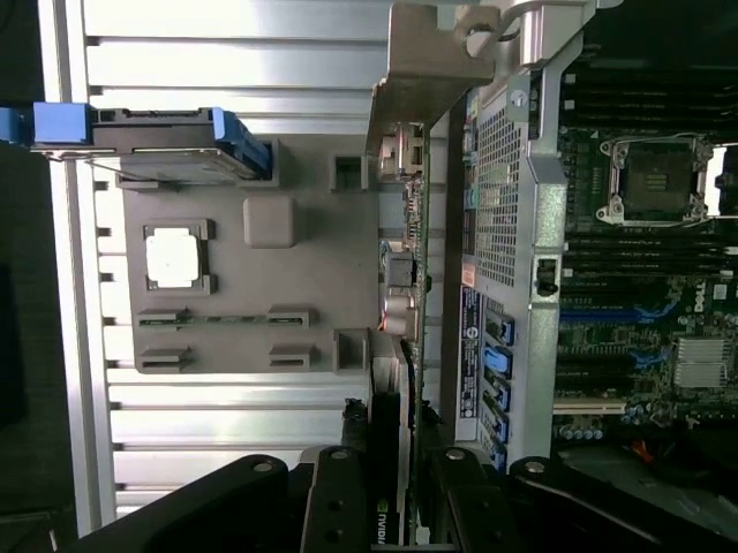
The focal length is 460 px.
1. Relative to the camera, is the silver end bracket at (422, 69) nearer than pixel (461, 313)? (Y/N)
Y.
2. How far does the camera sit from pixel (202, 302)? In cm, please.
39.8
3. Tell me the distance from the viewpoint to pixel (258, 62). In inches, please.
15.1
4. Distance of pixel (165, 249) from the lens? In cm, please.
37.8
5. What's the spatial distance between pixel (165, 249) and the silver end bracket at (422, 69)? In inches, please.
13.0
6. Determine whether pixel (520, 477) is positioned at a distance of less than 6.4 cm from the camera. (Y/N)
N.
